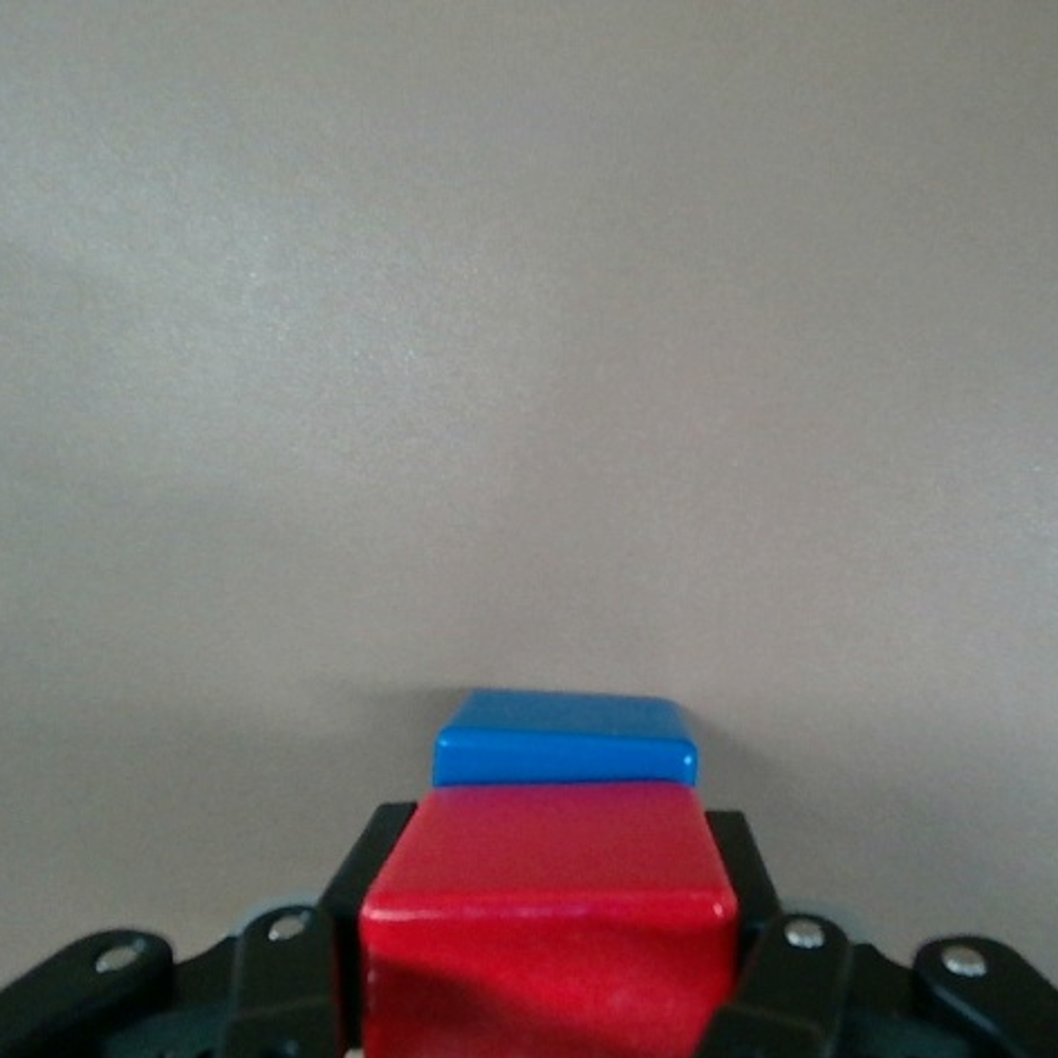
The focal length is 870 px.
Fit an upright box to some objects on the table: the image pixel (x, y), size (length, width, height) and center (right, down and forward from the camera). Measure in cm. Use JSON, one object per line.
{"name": "blue block", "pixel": [494, 736], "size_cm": [4.9, 1.2, 4.6], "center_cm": [0.9, 4.2, 18.4]}

